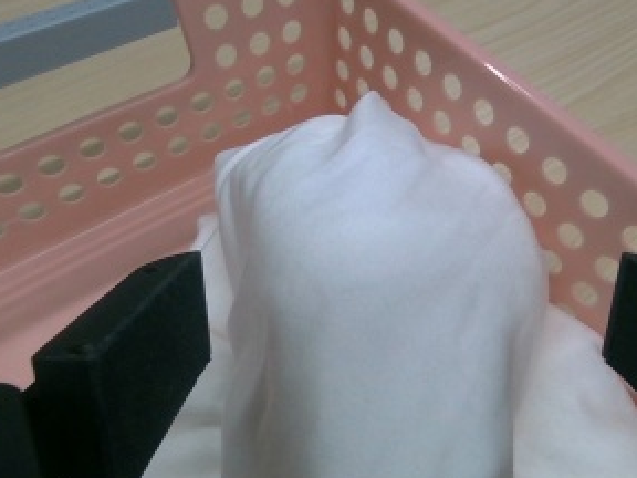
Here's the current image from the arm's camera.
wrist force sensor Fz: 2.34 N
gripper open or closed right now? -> open
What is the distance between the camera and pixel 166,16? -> 174 millimeters
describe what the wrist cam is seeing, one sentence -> A bunched-up white cloth sits in a pink plastic basket with round holes, with dark gripper fingers on either side of the frame and a light wood-look surface behind.
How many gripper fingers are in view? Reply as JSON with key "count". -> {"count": 2}
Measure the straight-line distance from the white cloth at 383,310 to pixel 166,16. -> 135 millimeters
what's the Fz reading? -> 2.34 N
